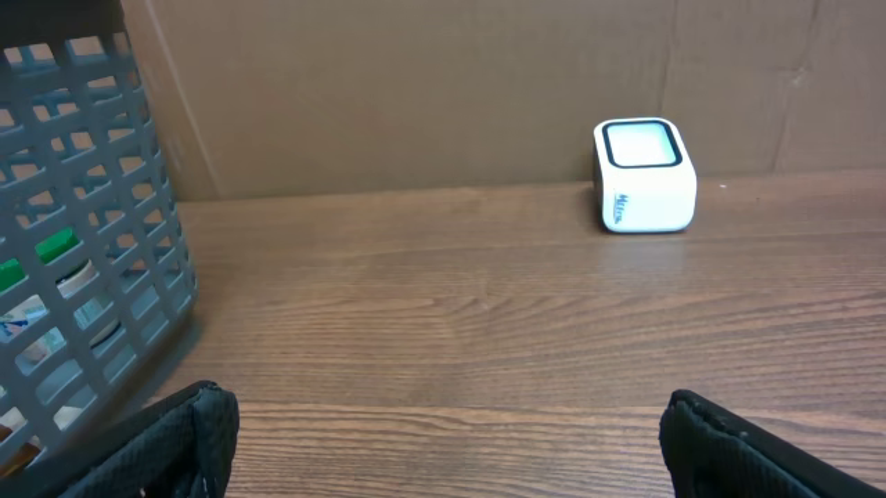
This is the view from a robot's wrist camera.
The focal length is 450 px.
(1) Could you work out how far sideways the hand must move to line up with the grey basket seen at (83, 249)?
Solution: 21.3 cm left or so.
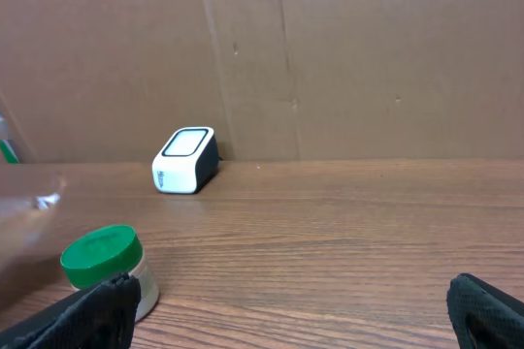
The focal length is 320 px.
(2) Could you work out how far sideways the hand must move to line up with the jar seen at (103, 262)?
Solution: 17.9 cm left or so.
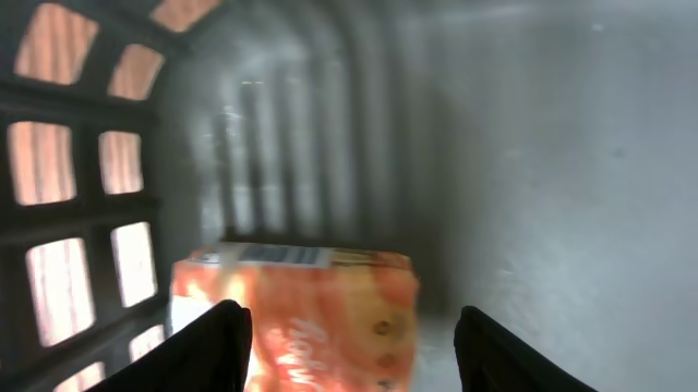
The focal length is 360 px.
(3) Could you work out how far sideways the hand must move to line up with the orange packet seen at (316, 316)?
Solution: 0.9 cm left or so.
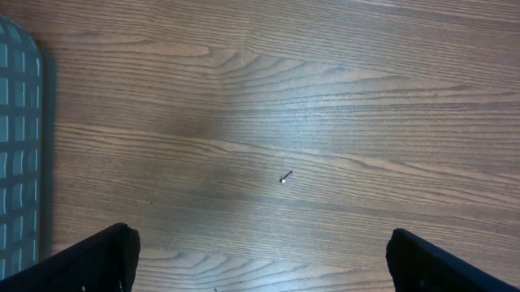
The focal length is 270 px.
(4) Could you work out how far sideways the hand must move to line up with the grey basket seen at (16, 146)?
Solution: 25.4 cm left or so.
